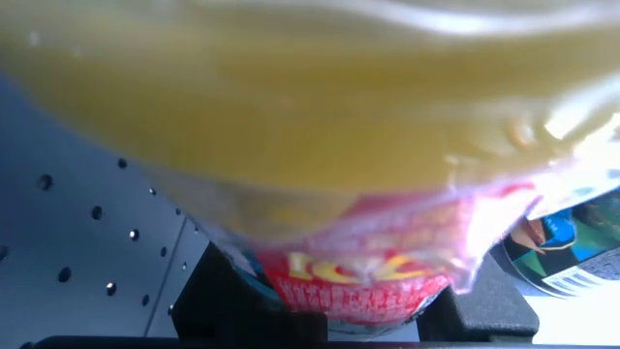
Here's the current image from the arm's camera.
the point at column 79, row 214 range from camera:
11.4 centimeters
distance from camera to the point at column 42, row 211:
10.1 centimeters
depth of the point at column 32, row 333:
10.0 centimeters
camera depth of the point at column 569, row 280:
17.7 centimeters
